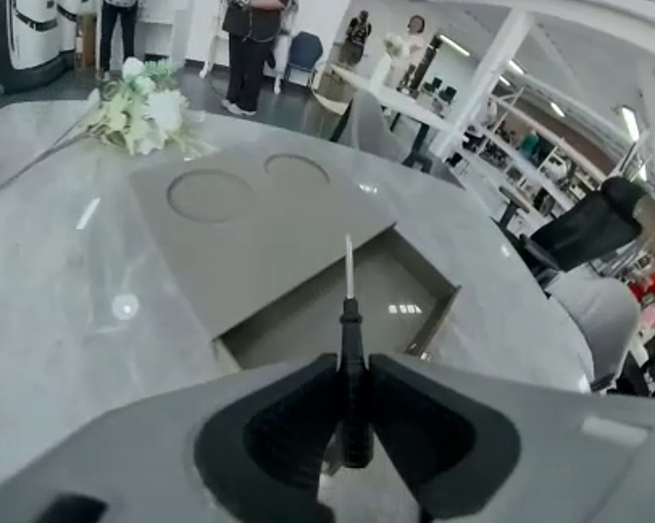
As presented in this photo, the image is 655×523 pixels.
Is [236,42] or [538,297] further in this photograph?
[236,42]

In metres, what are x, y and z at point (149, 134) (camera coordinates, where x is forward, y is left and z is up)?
(0.267, 0.245, 0.163)

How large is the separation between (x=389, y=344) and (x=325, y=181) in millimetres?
200

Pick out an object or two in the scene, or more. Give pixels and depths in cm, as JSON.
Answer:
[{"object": "shallow grey open box", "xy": [438, 322], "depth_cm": 22.9}]

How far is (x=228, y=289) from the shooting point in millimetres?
166

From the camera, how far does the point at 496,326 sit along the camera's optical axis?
0.962ft

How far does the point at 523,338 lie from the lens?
11.74 inches

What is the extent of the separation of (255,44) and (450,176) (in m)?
2.87

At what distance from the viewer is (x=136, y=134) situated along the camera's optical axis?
254 mm

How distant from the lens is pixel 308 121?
8.185 feet

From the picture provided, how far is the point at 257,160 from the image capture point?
26.7 centimetres

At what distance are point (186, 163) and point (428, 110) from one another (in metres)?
1.64

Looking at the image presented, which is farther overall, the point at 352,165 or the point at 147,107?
the point at 352,165

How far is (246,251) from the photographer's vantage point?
19.0 cm

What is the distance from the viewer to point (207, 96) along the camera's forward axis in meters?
2.10

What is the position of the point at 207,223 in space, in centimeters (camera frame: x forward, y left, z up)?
(19.2, 10.0, 3.0)

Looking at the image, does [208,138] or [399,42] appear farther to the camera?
[399,42]

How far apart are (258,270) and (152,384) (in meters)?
0.12
